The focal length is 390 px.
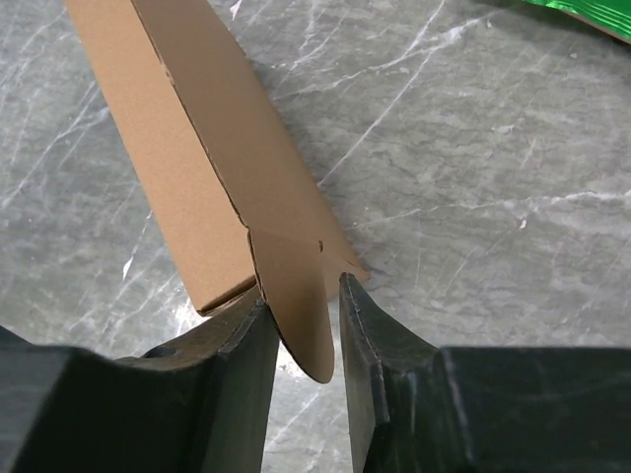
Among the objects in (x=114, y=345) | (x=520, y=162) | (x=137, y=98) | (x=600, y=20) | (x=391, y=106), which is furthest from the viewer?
(x=114, y=345)

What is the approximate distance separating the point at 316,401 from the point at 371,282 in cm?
11.1

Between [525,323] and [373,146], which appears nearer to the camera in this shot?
[525,323]

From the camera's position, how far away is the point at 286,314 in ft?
0.46

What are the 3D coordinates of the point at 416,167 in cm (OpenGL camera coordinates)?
(8.3, 6.0, -34.2)

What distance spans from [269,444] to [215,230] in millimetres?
246

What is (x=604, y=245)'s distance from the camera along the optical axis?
297mm

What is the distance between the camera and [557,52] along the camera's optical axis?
329mm

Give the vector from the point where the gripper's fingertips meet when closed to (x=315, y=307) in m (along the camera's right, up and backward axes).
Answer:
(0.002, -0.014, -0.022)

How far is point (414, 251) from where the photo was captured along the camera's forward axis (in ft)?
1.08

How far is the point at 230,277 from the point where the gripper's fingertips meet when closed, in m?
0.04

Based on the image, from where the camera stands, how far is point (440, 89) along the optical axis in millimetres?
349

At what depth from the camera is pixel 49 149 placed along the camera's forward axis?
0.45 m

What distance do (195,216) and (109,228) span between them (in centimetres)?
29.2

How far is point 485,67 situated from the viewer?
342mm

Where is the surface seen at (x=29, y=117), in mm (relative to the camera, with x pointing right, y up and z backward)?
(-356, 142, -465)

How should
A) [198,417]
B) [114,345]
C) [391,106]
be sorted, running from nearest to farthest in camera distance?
[198,417], [391,106], [114,345]

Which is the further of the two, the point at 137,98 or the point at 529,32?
the point at 529,32

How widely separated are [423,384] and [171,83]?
0.18 metres

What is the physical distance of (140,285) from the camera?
38.9 cm

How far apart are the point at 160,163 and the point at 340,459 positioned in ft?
0.90

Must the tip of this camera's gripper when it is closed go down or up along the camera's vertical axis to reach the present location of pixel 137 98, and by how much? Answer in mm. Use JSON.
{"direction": "up", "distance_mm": 84}

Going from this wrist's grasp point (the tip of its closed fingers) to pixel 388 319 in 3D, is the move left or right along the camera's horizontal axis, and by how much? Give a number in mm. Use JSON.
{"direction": "right", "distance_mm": 22}

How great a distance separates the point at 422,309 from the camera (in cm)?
32.1

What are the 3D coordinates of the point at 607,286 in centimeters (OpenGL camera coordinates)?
(21.7, -3.9, -29.2)

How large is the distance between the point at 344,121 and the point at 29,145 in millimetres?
382

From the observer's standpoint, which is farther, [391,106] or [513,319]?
[391,106]
